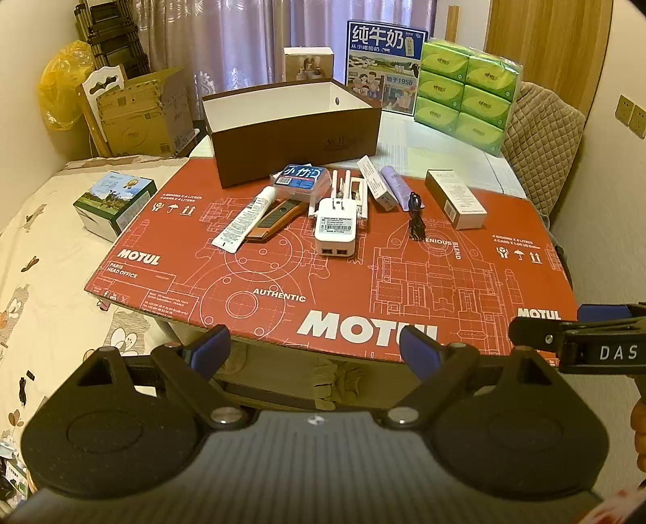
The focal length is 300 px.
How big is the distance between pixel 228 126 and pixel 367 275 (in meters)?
0.535

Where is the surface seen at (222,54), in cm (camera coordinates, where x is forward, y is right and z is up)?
(150.4, -57.7, 125.6)

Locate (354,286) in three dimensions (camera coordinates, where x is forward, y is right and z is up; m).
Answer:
(0.394, 0.052, -0.041)

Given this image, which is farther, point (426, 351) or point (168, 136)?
point (168, 136)

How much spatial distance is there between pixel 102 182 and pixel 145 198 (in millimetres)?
238

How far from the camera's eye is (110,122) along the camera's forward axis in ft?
3.696

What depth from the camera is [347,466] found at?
4.5cm

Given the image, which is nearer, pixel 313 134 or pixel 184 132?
pixel 313 134

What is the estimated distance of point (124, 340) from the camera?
23.93 inches

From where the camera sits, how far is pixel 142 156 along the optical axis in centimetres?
120.3

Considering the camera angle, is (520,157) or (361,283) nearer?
(361,283)

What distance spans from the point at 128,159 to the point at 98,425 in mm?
1516

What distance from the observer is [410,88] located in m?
0.749

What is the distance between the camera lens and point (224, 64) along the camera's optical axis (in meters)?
1.561

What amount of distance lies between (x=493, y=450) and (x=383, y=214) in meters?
0.475

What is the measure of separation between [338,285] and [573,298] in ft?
1.336

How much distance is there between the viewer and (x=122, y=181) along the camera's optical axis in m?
0.848

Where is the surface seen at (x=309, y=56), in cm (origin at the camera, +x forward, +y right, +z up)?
(67.4, -1.5, 53.1)

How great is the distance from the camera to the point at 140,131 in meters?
1.174

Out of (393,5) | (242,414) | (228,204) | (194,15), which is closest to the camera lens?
(242,414)

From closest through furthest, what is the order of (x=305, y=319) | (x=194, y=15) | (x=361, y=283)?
(x=305, y=319) → (x=361, y=283) → (x=194, y=15)

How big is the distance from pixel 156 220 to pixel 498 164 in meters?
0.791

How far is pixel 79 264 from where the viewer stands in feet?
2.512
